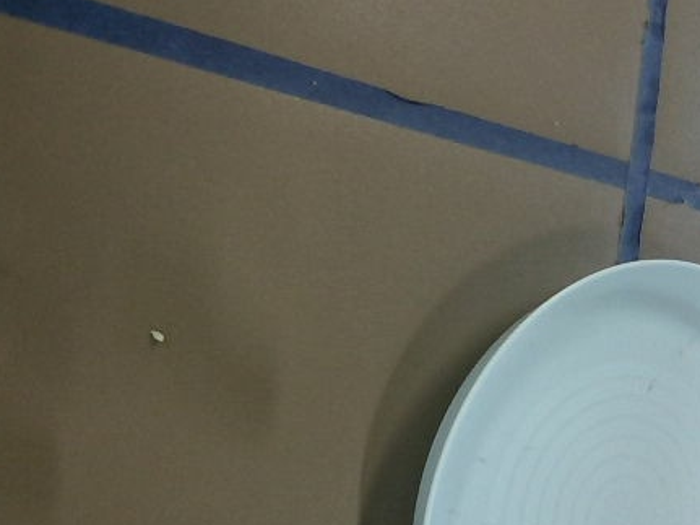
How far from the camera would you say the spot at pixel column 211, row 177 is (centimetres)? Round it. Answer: 21 centimetres
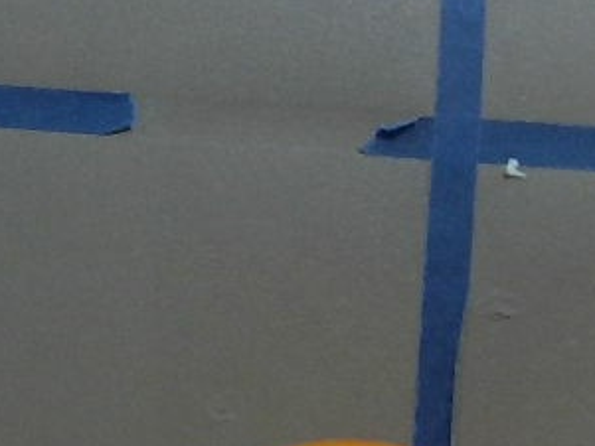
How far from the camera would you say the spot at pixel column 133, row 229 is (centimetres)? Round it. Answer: 20 centimetres
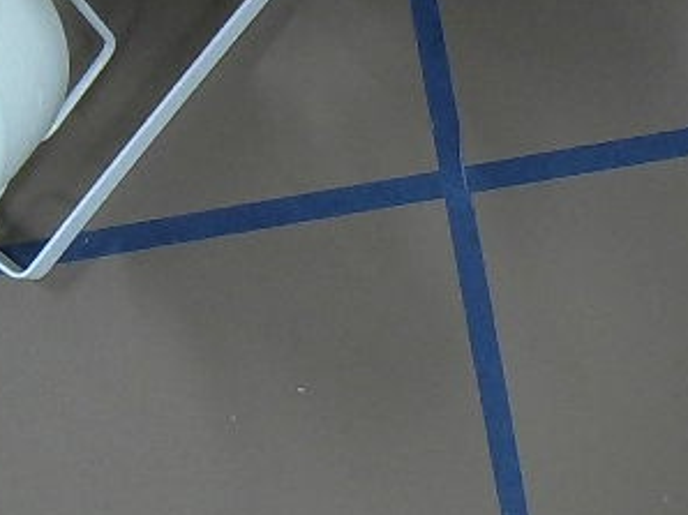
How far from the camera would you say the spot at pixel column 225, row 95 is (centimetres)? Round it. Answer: 40 centimetres
